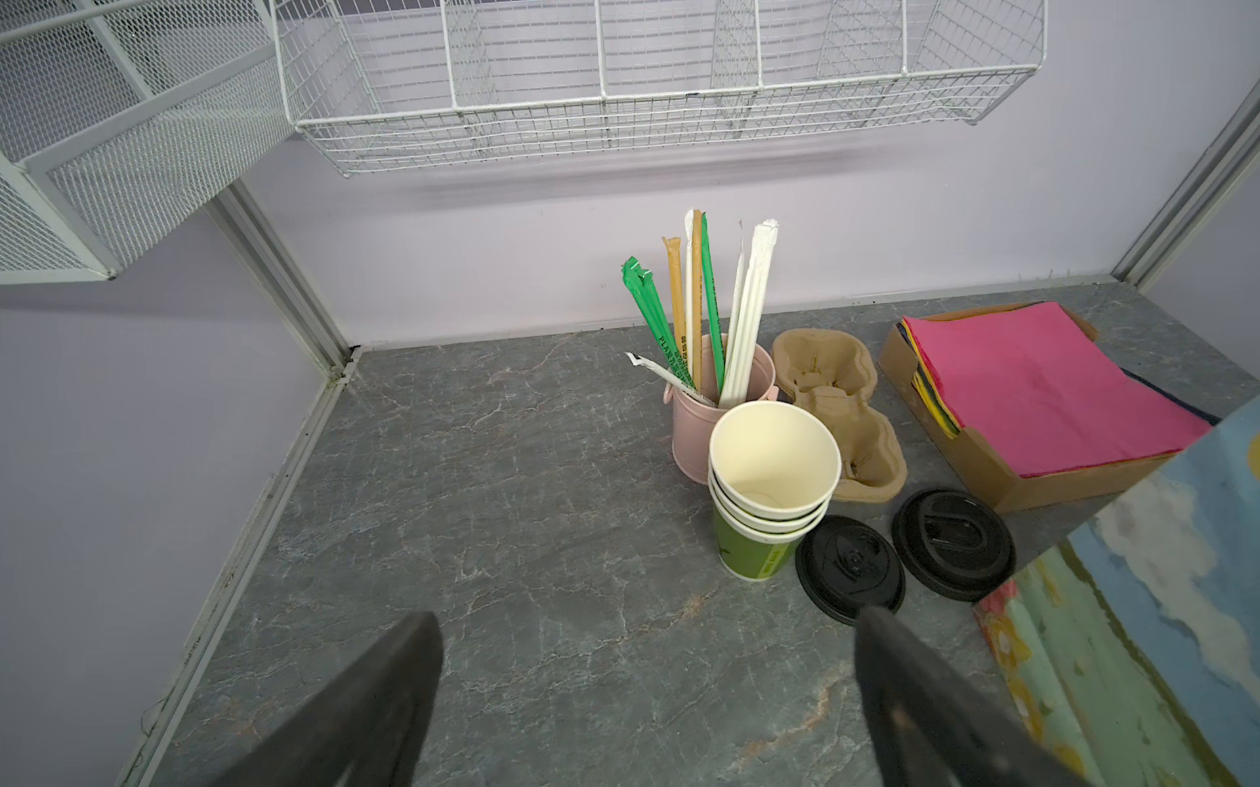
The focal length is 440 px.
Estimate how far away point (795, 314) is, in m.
0.63
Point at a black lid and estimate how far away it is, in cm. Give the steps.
Pixel: (850, 575)
Opposite edges: (816, 605), (885, 539)
Apparent span = √((885 − 816)² + (605 − 539)²) = 95 px
Actual span ≈ 8.5 cm
Distance from the camera = focal length × actual span / apparent span = 440 × 8.5 / 95 = 39.4 cm
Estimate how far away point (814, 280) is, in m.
0.66
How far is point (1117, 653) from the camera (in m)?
0.25
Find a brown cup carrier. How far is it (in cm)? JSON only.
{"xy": [824, 367], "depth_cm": 53.2}
